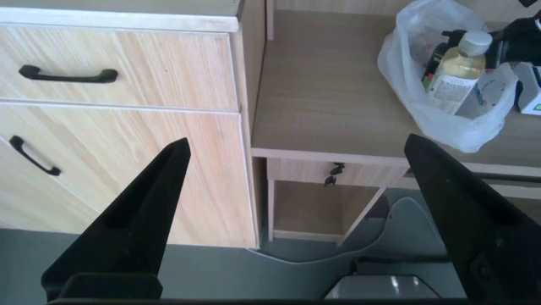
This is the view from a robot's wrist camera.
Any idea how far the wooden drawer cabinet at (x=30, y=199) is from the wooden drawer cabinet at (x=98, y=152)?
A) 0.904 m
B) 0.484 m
B
